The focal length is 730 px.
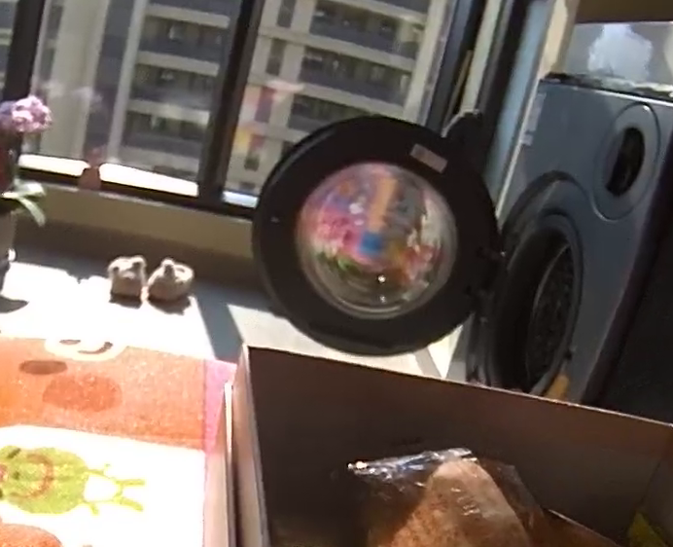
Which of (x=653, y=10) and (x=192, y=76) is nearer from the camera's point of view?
(x=653, y=10)

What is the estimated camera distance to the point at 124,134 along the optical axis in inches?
91.14

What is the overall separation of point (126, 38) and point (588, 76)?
150.4 centimetres

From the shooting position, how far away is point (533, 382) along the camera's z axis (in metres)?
1.313

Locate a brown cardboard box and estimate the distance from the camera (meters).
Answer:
(447,402), 0.266 meters

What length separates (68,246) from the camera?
2.173 metres

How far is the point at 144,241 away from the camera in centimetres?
223.2

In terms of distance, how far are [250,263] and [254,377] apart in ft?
6.784

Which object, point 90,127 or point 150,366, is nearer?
point 150,366

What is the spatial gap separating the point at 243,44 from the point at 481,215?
1074 millimetres

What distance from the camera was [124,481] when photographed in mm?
267

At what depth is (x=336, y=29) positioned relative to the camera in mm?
2267

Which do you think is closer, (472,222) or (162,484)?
(162,484)

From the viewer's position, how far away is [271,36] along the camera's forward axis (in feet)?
7.368

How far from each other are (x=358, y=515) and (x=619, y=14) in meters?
1.490

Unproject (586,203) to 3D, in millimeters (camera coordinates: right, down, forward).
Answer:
(413, -126, 1159)

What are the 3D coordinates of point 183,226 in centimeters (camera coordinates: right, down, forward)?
(-47.3, -15.4, 225.2)

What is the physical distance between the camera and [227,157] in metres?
2.316
